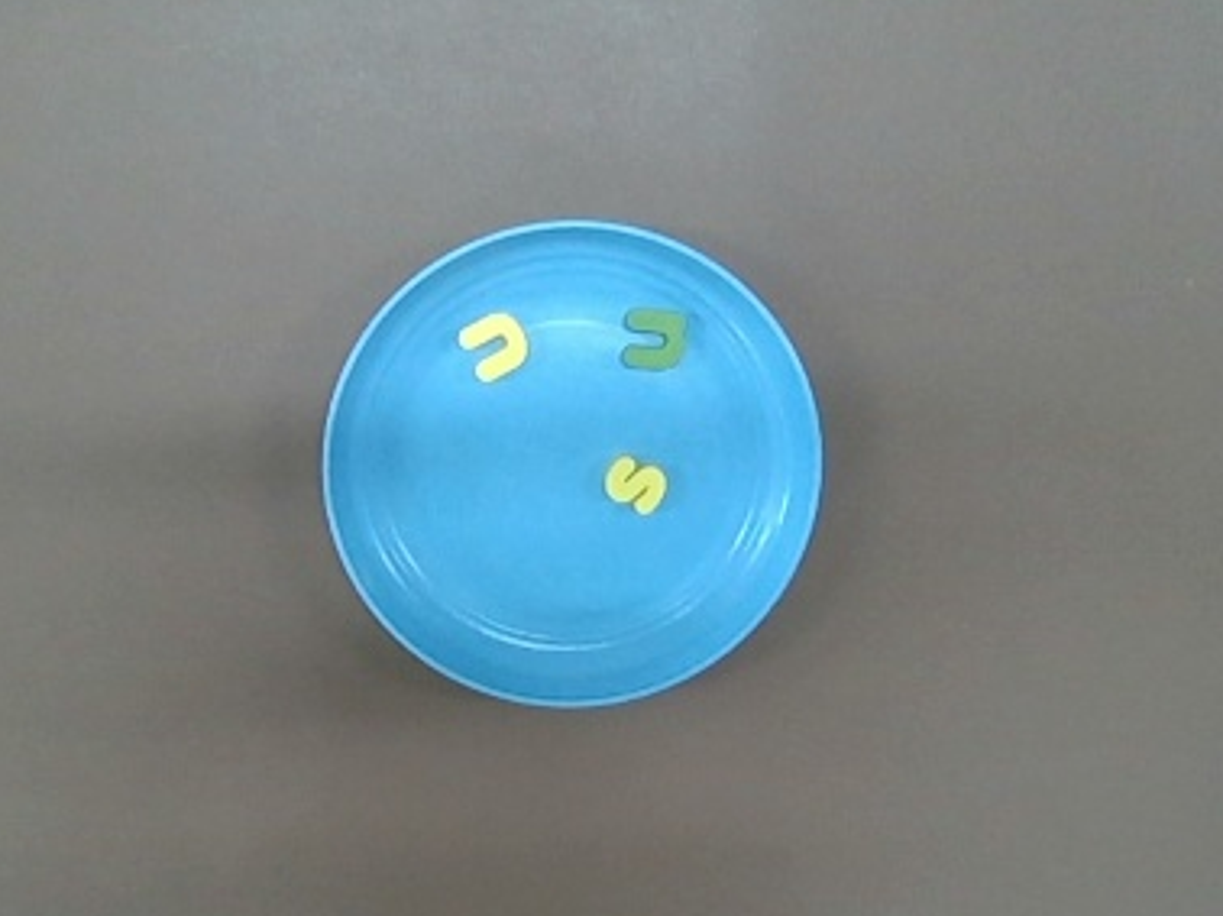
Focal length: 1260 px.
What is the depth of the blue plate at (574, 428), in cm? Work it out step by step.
Real size: about 19.6 cm
Edges: (325, 462), (820, 462)
Apparent size = 820 - 325 = 495 px
Distance = focal length * real size / apparent size = 1260 * 19.6 / 495 = 49.9 cm
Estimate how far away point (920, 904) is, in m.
0.579
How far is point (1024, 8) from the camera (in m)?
0.474
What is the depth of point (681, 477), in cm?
51.6
